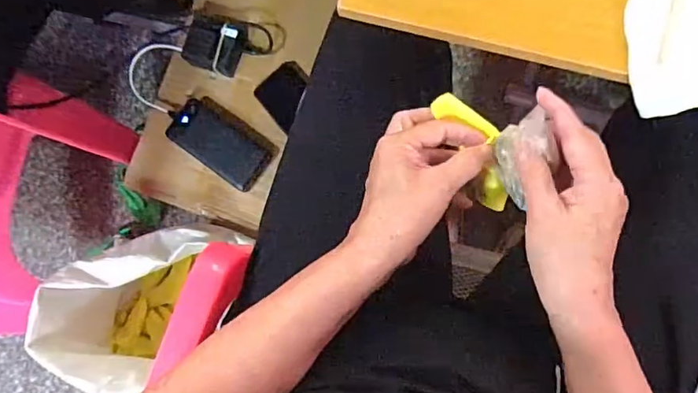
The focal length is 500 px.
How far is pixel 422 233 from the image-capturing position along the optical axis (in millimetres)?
345

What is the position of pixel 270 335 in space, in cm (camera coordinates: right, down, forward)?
(-5.2, 9.3, 32.4)

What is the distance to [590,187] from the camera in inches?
12.42

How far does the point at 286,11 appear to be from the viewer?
81.8 centimetres

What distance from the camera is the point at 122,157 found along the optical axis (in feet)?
3.045

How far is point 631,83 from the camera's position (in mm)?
391

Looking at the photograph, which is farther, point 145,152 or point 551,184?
point 145,152

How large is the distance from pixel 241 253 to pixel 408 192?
0.597 ft

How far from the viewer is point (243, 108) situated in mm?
782

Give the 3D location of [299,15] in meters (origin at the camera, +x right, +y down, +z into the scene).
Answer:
(-0.076, -0.279, 0.818)

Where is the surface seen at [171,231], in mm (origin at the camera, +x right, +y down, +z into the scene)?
(-243, 50, 696)

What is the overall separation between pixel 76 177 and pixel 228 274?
747mm

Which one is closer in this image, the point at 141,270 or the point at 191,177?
the point at 141,270

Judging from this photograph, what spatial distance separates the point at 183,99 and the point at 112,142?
22.7cm

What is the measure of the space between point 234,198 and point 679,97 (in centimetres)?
56.8

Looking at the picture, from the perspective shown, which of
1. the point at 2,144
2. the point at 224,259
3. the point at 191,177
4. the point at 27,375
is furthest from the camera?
the point at 27,375

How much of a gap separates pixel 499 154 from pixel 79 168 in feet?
3.008

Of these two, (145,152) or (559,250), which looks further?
(145,152)

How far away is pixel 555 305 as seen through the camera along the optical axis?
317 mm

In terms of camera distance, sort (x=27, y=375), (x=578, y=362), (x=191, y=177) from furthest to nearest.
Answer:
(x=27, y=375), (x=191, y=177), (x=578, y=362)

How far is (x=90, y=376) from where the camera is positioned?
1.991ft

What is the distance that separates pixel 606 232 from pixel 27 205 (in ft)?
3.539

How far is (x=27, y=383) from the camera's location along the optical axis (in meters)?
0.969
